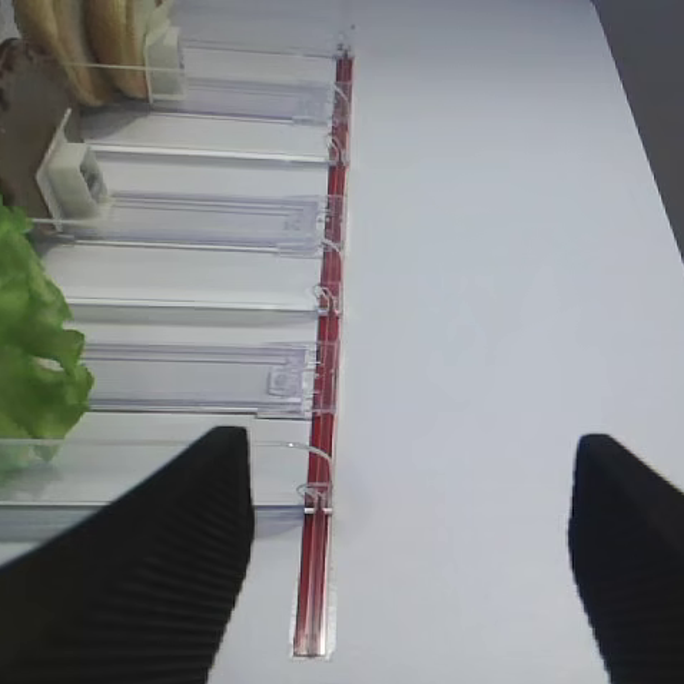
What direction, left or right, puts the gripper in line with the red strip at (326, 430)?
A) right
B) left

B

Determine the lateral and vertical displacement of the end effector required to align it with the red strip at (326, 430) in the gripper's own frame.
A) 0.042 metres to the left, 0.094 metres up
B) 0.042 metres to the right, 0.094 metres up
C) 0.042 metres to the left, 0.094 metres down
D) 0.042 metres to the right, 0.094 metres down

C

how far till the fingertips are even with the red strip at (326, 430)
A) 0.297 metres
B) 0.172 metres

B

